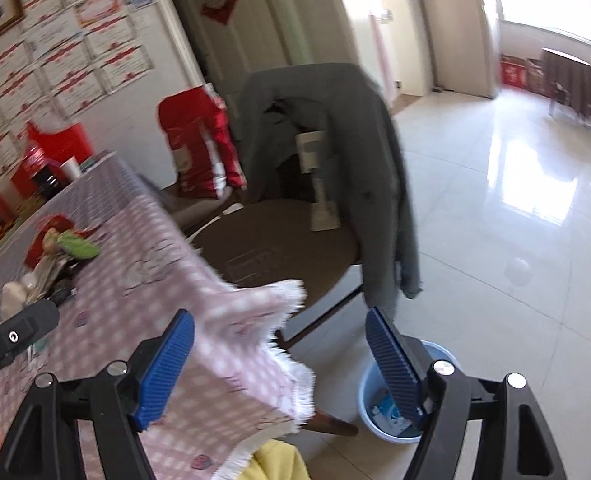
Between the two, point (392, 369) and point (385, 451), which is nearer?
point (392, 369)

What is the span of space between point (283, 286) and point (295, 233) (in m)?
0.451

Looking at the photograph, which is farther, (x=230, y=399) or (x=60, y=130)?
(x=60, y=130)

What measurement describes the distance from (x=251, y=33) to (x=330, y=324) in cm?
214.5

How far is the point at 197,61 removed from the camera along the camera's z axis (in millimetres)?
2006

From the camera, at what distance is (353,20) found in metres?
1.406

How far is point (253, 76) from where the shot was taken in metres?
0.674

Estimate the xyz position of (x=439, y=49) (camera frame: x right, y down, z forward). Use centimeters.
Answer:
(162.5, -206.8, 221.2)

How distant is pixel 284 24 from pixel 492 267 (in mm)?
2028

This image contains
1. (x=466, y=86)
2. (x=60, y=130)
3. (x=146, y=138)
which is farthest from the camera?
(x=466, y=86)

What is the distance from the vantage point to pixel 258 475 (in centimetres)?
27.7

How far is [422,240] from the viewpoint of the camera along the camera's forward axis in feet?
3.732

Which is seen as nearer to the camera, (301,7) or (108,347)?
(108,347)

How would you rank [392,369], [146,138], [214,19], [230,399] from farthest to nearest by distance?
[214,19] > [146,138] > [230,399] > [392,369]

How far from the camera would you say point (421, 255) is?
3.553 feet

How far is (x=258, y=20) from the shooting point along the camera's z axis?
5.353ft

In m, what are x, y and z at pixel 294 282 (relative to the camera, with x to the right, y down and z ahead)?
(-0.001, 0.045, 0.293)

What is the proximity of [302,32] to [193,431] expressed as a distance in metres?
2.218

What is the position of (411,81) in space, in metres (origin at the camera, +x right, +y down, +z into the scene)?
(1.259, -1.683, 2.431)

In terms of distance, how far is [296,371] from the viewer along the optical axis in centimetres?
36.8

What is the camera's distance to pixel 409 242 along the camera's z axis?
1.980ft

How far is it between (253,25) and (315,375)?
231.6 cm

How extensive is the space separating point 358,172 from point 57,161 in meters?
1.185
